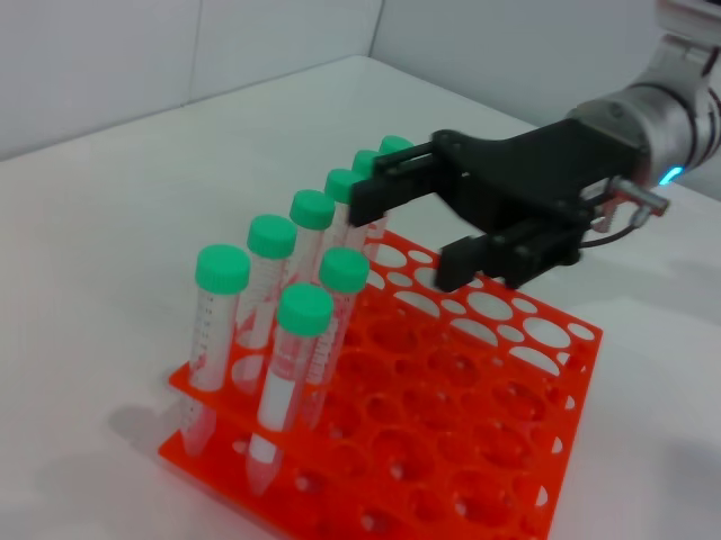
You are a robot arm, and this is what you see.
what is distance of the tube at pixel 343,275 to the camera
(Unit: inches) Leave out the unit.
11.3
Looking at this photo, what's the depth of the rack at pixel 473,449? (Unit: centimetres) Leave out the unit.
30.9
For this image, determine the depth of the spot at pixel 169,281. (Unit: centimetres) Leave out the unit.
43.6
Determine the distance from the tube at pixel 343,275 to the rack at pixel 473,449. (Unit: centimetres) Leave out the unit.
10.0
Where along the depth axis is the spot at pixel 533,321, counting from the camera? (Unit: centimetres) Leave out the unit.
49.3
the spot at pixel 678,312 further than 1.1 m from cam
No.
